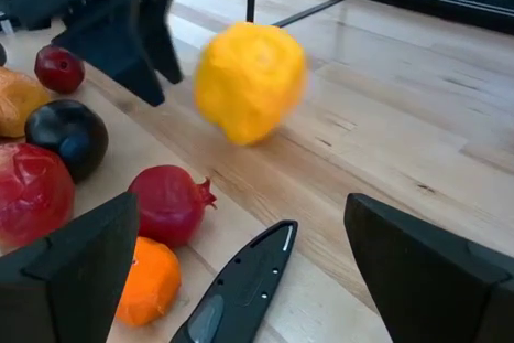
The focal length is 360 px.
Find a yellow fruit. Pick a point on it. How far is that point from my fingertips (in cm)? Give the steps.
Where the fingertips would meet: at (243, 208), depth ≈ 10.9 cm
Yellow fruit: at (251, 68), depth ≈ 23.0 cm
Forward = object depth − fingertip depth = 23.0 − 10.9 = 12.1 cm
Right of the fingertips ≈ 1.7 cm
Down from the fingertips ≈ -6.9 cm
Total distance = √(forward² + right² + down²) = √(12.1² + 1.7² + (-6.9)²) = 14.0 cm
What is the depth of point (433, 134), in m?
0.280
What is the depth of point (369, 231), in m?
0.092
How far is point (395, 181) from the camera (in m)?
0.244
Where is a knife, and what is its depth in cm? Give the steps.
Pixel: (225, 320)
Edges: (220, 272), (268, 307)
Span in pixels = √((268 − 220)² + (307 − 272)²) = 59 px
Real span ≈ 2.8 cm
Depth = focal length × real span / span in pixels = 360 × 2.8 / 59 = 17.1 cm
